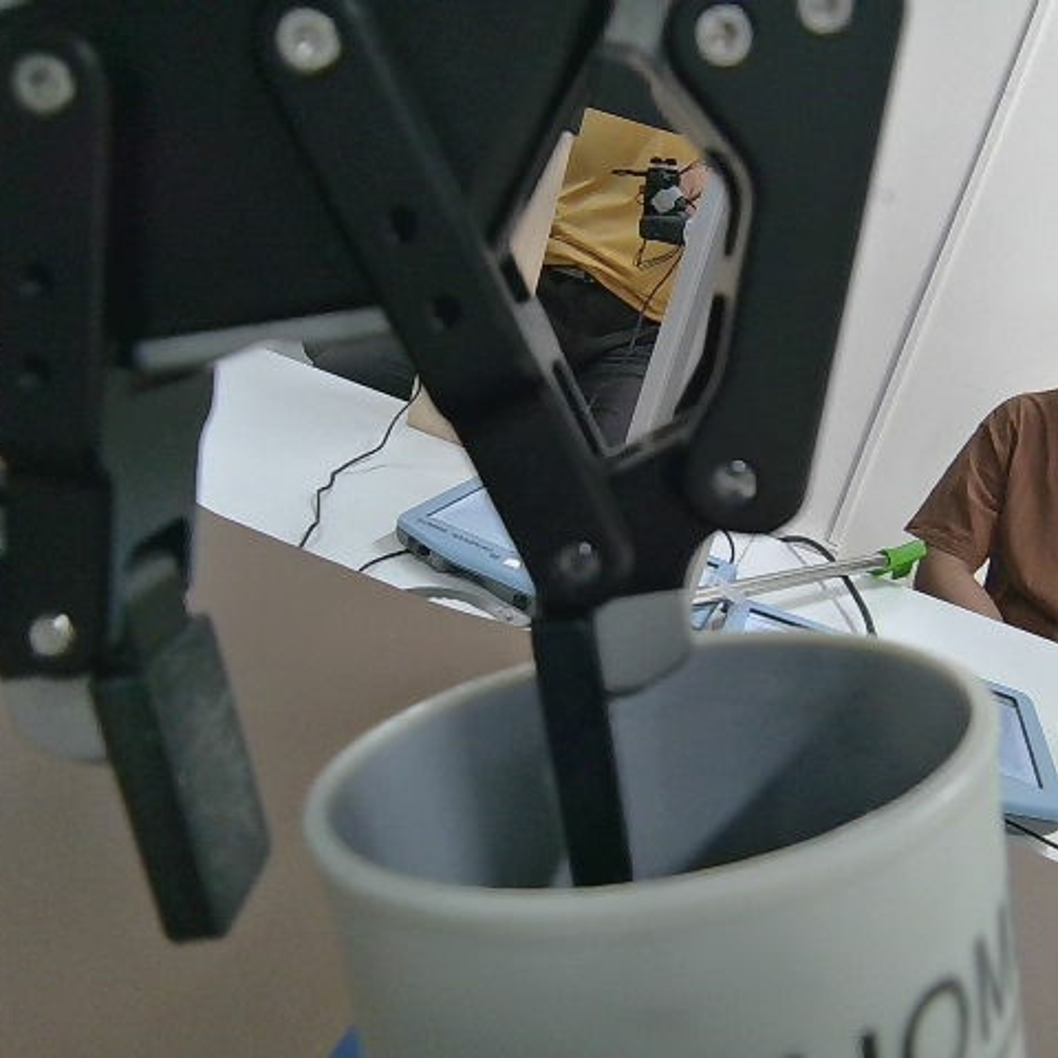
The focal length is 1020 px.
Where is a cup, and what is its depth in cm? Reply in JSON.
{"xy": [812, 904], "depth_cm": 9.4}
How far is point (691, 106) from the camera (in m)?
0.099
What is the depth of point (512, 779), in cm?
15.6
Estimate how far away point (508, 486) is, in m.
0.108
